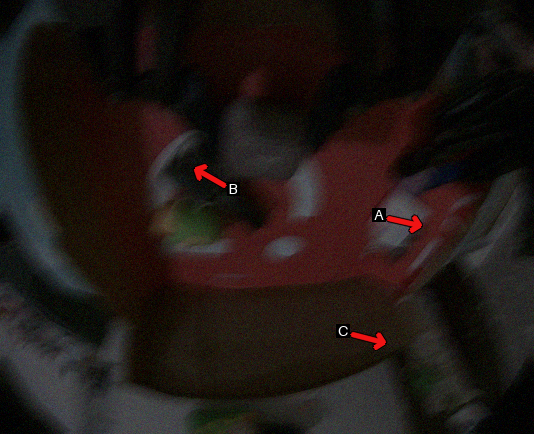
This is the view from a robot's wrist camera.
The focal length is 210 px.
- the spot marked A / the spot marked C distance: 0.16 meters.
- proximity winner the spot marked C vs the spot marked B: The spot marked B.
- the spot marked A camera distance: 0.19 meters.
